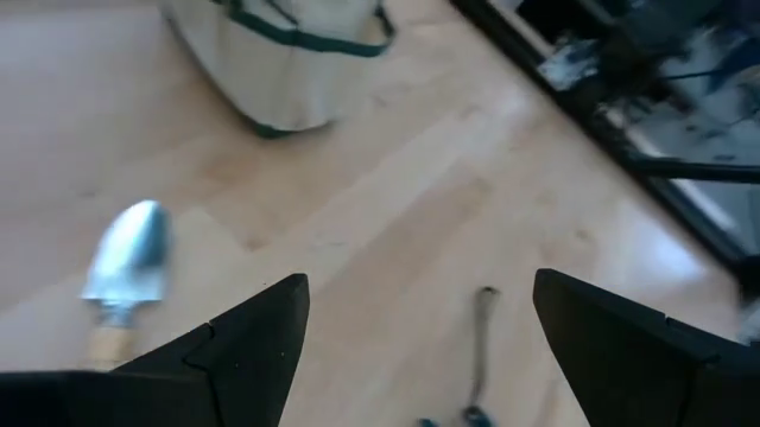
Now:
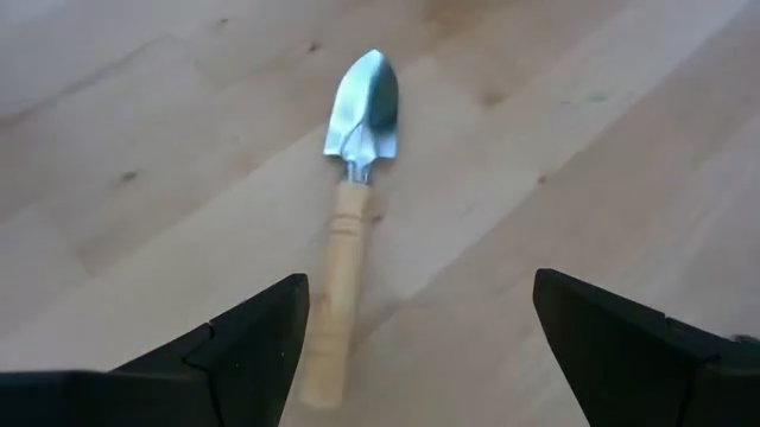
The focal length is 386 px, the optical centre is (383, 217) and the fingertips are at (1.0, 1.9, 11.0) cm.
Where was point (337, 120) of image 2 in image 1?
[99, 266]
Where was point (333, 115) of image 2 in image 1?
[96, 261]
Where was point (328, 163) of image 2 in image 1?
[86, 306]
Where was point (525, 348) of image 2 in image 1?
out of view
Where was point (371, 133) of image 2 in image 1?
[135, 278]
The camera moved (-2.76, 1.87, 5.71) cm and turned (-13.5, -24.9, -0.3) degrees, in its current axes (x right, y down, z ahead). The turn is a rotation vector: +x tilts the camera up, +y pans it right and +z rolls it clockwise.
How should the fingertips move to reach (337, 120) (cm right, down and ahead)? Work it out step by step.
In image 1: (99, 266)
Lens distortion: small
Without the rotation = (99, 266) rotated by (13.5, 24.9, 0.3) degrees = (305, 172)
Disparity in y = 172 - 120 = 52 px
Pixels from centre = 172 - 217 = -45 px
Depth = (focal length · move down - pixels from centre · move ahead) / disparity = (386 · 1.87 - (-45) · 5.71) / 52 = (721.82 - (-256.95)) / 52 = 978.77 / 52 = 18.8 cm
Right of the camera = (x - centre x) · depth / focal length = (337 - 383) · 18.8 / 386 = -2.2 cm
Down from the camera = (y - centre y) · depth / focal length = (120 - 217) · 18.8 / 386 = -4.7 cm
From the fingertips = (right, down, depth) - fingertips = (-2.2, -4.7, 18.8) - (1.0, 1.9, 11.0) = (-3.2, -6.6, 7.8) cm
Is that point where the fingertips would close? no
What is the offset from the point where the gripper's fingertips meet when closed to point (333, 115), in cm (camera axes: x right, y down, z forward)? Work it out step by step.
In image 1: (96, 261)
Lens distortion: small
Without the rotation = (96, 261) rotated by (13.5, 24.9, 0.3) degrees = (303, 168)
Disparity in y = 168 - 115 = 53 px
Pixels from centre = 168 - 217 = -49 px
Depth = (focal length · move down - pixels from centre · move ahead) / disparity = (386 · 1.87 - (-49) · 5.71) / 53 = (721.82 - (-279.79)) / 53 = 1001.61 / 53 = 18.9 cm
Right of the camera = (x - centre x) · depth / focal length = (333 - 383) · 18.9 / 386 = -2.4 cm
Down from the camera = (y - centre y) · depth / focal length = (115 - 217) · 18.9 / 386 = -5.0 cm
From the fingertips = (right, down, depth) - fingertips = (-2.4, -5.0, 18.9) - (1.0, 1.9, 11.0) = (-3.4, -6.9, 7.9) cm
Is that point where the fingertips would close? no
